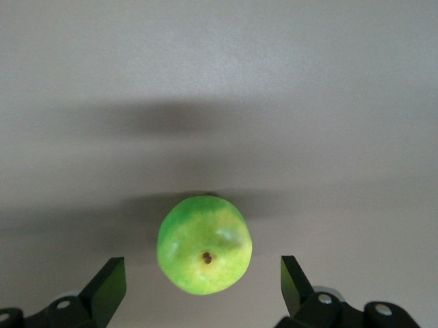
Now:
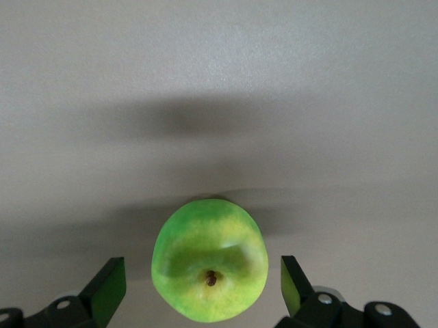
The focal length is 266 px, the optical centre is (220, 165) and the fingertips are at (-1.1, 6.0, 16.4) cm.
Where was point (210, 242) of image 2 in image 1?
[208, 228]
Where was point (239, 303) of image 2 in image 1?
[229, 278]
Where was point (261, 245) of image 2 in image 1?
[247, 232]
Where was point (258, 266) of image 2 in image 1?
[244, 248]
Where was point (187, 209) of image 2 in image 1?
[188, 202]
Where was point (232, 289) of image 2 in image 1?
[223, 266]
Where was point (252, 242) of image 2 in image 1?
[241, 230]
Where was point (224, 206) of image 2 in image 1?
[218, 201]
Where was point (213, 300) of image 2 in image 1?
[208, 275]
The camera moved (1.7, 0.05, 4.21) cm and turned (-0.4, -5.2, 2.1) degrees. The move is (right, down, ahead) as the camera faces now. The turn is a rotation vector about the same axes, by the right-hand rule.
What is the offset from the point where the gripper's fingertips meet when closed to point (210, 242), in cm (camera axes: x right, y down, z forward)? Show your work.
Match in image 1: (208, 228)
Lens distortion: small
With the camera's turn undone = (208, 228) rotated by (0.4, 5.2, -2.1) degrees = (234, 226)
Parallax in x = 234 − 210 = 24 px
Pixels from centre = 234 − 220 = 14 px
Depth = (focal length × move right − pixels from centre × move ahead) ÷ parallax = (266 × 1.7 − 14 × 4.21) ÷ 24 = (452.2 − 58.94) ÷ 24 = 393.26 ÷ 24 = 16.4 cm
Right of the camera = (x − centre x) × depth ÷ focal length = (210 − 220) × 16.4 ÷ 266 = -0.6 cm
Down from the camera = (y − centre y) × depth ÷ focal length = (242 − 165) × 16.4 ÷ 266 = 4.7 cm
Offset = (right, down, depth) − fingertips = (-0.6, 4.7, 16.4) − (-1.1, 6.0, 16.4) = (0.5, -1.3, 0.0) cm
Between the fingers? maybe
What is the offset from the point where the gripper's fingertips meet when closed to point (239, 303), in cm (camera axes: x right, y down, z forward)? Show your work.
Match in image 1: (229, 278)
Lens distortion: small
With the camera's turn undone = (229, 278) rotated by (0.4, 5.2, -2.1) degrees = (257, 276)
Parallax in y = 276 − 303 = -27 px
Pixels from centre = 276 − 165 = 111 px
Depth = (focal length × move down − pixels from centre × move ahead) ÷ parallax = (266 × 0.05 − 111 × 4.21) ÷ (-27) = (13.3 − 467.31) ÷ (-27) = -454.01 ÷ (-27) = 16.8 cm
Right of the camera ≈ 1.2 cm
Down from the camera ≈ 8.9 cm
Offset = (right, down, depth) − fingertips = (1.2, 8.9, 16.8) − (-1.1, 6.0, 16.4) = (2.3, 2.9, 0.4) cm
Between the fingers? no
